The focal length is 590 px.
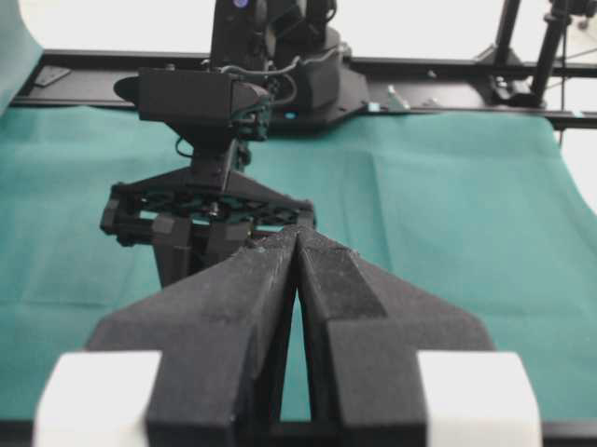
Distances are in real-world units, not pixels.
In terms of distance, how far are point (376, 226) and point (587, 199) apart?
9.19 inches

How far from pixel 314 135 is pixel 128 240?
1.174 feet

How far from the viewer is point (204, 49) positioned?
837 millimetres

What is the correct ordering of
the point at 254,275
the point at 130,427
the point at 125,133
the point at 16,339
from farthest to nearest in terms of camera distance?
the point at 125,133 → the point at 16,339 → the point at 254,275 → the point at 130,427

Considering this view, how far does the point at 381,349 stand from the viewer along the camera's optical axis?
0.181ft

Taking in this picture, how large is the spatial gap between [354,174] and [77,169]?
0.950 feet

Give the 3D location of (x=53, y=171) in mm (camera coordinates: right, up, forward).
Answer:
(-243, 50, 616)

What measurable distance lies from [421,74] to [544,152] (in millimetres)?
216

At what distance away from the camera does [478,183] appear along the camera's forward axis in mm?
617

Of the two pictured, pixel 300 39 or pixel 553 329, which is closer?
pixel 553 329

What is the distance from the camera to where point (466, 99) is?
761mm

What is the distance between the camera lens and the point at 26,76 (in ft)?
2.394

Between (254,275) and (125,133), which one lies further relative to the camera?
(125,133)

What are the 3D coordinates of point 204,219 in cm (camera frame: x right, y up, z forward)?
(-5.1, 0.0, 36.5)

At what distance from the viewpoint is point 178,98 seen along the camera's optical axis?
312 mm

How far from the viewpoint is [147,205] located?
36.3 centimetres

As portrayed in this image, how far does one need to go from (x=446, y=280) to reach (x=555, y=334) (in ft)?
0.310

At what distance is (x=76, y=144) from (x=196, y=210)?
34.8 cm

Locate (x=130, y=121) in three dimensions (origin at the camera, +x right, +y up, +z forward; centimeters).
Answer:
(-18.3, 11.4, 68.8)

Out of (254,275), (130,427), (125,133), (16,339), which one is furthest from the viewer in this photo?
(125,133)

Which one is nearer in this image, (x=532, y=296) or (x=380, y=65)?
(x=532, y=296)

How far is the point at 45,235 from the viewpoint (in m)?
0.544

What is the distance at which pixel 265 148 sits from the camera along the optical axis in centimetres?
66.3
